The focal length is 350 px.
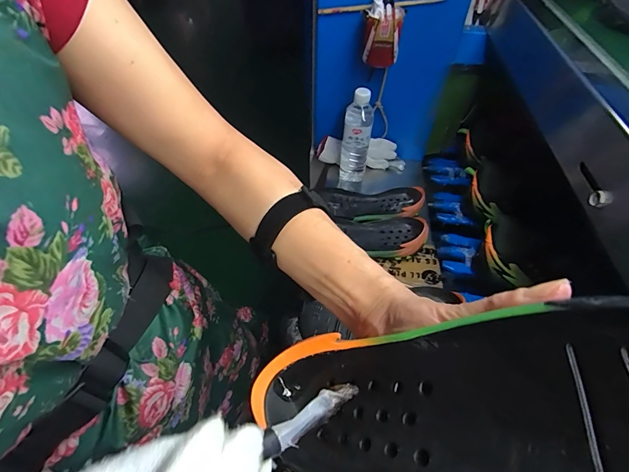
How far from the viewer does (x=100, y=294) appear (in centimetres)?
21.1

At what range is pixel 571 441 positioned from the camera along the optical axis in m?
0.135

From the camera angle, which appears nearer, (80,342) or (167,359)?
(80,342)

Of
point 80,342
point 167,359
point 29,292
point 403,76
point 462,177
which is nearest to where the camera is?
point 29,292

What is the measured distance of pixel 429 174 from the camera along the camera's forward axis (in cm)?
91.5

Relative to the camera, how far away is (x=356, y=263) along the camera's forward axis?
0.870ft

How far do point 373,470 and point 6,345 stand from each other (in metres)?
0.182

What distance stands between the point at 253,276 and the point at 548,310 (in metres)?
0.718

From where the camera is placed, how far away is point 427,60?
752 mm

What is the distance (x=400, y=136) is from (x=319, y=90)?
9.36 inches

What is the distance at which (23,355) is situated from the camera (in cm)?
16.3

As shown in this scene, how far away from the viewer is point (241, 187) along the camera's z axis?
0.306m

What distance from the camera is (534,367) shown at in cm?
15.2

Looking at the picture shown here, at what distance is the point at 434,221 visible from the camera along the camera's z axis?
825mm

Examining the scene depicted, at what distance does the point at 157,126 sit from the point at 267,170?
0.313 ft

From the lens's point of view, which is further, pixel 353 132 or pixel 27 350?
pixel 353 132

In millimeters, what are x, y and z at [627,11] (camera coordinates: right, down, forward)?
(406, -292, 457)

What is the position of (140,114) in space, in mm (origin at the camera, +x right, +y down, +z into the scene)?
(-126, -88, 255)

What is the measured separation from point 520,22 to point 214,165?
0.549m

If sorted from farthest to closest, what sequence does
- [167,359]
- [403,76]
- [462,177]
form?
[462,177] → [403,76] → [167,359]

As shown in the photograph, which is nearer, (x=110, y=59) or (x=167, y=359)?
(x=110, y=59)

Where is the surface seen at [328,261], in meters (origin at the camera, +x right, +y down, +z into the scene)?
(0.011, 0.020, 0.271)

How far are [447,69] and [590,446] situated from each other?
774 mm
